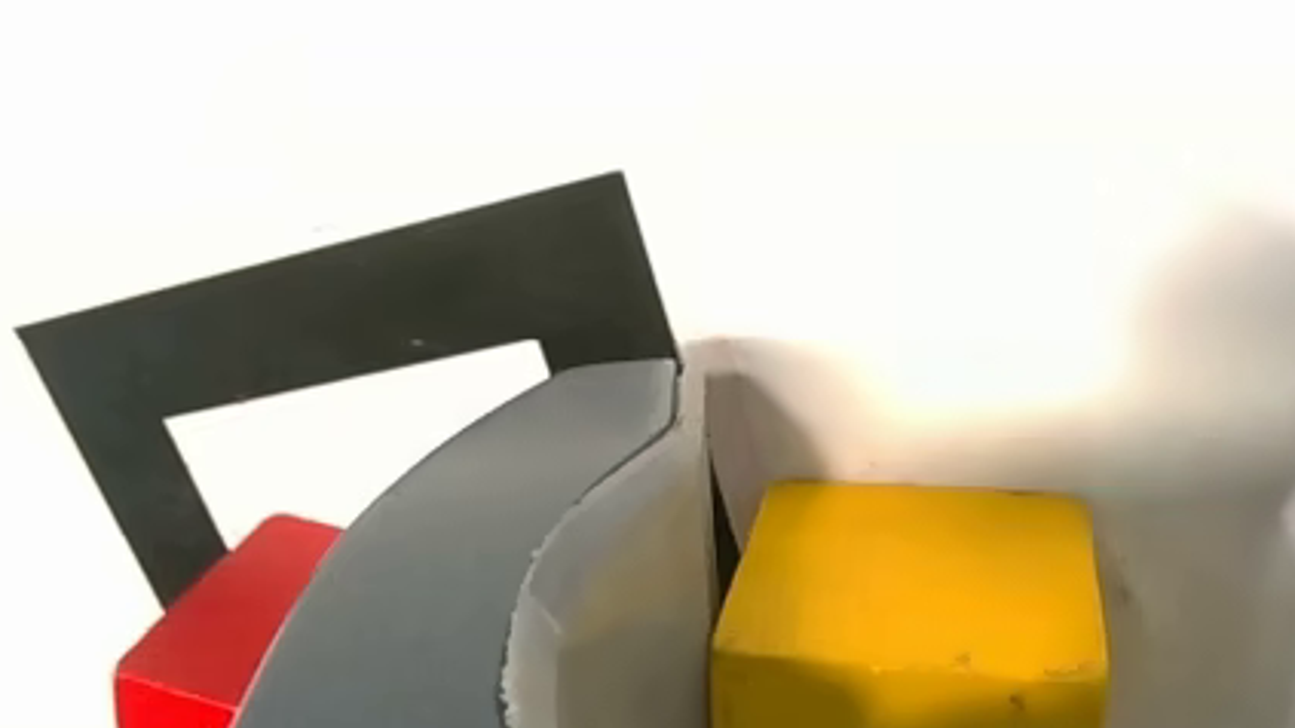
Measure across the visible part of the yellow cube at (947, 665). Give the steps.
True size ≈ 4.0 cm
Edge pixels: (711, 665), (1106, 665)
Size in the image = 1106 − 711 = 395 px
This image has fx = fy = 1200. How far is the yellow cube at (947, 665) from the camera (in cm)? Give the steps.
Distance from the camera = focal length × true size / size in the image = 1200 × 4.0 / 395 = 12.2 cm
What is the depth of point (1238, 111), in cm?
12.6
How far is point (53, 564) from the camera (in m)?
0.195
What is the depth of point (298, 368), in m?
0.167
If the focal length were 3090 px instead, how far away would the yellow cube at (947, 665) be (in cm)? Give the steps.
Distance from the camera = focal length × true size / size in the image = 3090 × 4.0 / 395 = 31.3 cm
